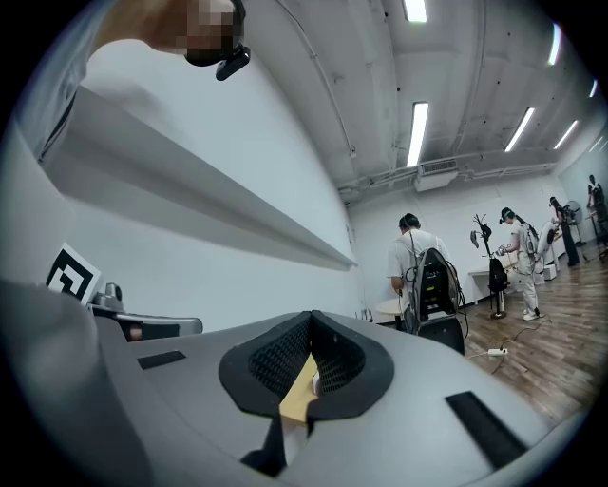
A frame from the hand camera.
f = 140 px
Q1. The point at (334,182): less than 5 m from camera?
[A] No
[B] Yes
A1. B

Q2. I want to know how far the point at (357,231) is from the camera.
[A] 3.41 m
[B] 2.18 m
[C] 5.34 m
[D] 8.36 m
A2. A

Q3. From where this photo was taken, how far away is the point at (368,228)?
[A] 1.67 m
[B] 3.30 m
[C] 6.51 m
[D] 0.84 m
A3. B

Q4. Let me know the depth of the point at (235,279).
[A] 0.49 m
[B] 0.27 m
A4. A

